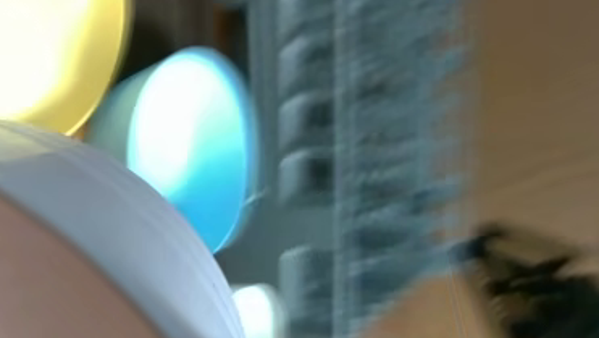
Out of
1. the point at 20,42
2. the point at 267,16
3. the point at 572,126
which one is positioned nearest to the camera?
the point at 20,42

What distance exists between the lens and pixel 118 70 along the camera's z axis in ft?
1.016

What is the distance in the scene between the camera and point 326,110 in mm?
378

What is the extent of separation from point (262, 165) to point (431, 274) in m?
0.491

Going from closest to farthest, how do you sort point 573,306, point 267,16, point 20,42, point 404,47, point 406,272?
1. point 20,42
2. point 573,306
3. point 267,16
4. point 406,272
5. point 404,47

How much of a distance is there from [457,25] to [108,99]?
65.2 centimetres

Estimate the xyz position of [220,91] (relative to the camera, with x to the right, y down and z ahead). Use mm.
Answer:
(-51, -49, 337)

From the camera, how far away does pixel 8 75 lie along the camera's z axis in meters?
0.240

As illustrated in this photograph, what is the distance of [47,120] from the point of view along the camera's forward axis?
0.250m

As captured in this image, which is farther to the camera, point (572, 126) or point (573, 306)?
point (572, 126)

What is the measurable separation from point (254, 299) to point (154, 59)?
190mm

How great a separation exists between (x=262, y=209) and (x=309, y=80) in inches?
3.93

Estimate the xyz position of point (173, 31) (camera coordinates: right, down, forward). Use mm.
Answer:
(-86, -92, 357)

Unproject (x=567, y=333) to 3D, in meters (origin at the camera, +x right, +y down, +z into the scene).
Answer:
(0.176, 0.110, 0.357)

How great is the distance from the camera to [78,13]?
0.899 ft

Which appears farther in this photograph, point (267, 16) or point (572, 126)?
point (572, 126)

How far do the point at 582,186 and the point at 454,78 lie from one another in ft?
0.931

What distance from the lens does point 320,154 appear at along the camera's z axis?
0.379 metres

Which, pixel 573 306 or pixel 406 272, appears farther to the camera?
pixel 406 272

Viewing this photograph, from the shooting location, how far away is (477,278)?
14.73 inches

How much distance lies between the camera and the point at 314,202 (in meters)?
0.381

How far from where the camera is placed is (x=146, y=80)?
27.1 cm

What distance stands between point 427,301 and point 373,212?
38.8 centimetres
